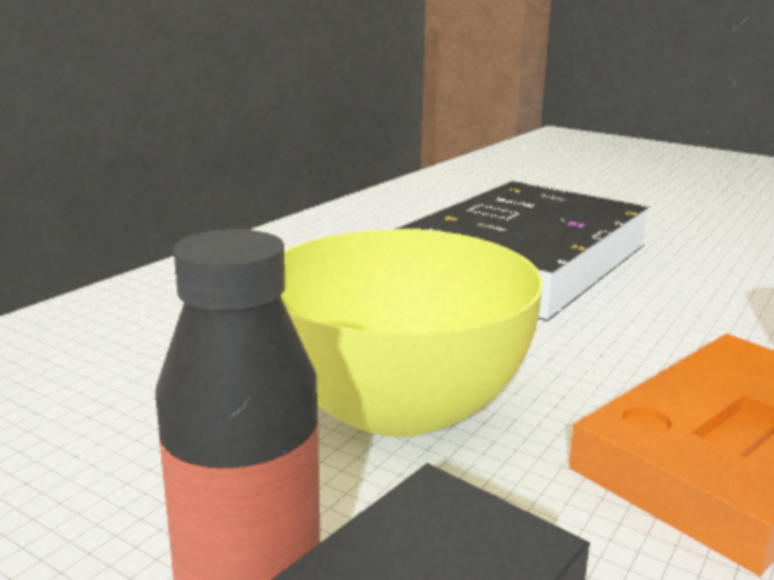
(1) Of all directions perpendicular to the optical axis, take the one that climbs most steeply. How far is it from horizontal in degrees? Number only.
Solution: 67
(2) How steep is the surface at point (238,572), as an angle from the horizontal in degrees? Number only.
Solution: 90
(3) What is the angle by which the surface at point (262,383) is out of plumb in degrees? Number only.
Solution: 20
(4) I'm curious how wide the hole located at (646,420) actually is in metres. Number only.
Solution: 0.022
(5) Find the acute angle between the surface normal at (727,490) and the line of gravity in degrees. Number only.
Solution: 1
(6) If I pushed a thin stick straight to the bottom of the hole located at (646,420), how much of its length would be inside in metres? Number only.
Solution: 0.004
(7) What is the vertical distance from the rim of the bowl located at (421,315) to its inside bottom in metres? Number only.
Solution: 0.071
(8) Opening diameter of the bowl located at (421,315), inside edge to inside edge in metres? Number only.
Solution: 0.134
